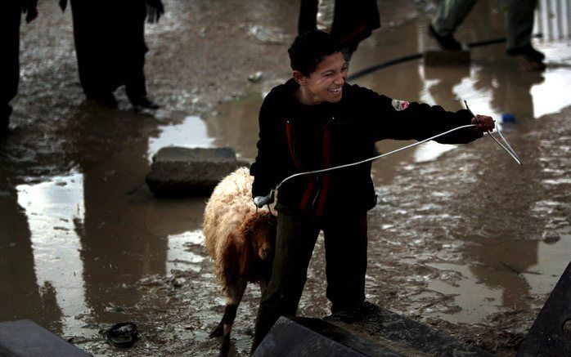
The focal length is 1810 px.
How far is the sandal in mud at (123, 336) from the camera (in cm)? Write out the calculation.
Edge pixels: (104, 334), (138, 334)
True span ≈ 17.0 cm
Apparent span = 138 − 104 = 34 px
Depth = focal length × true span ÷ apparent span = 1810 × 17.0 ÷ 34 = 905.0 cm
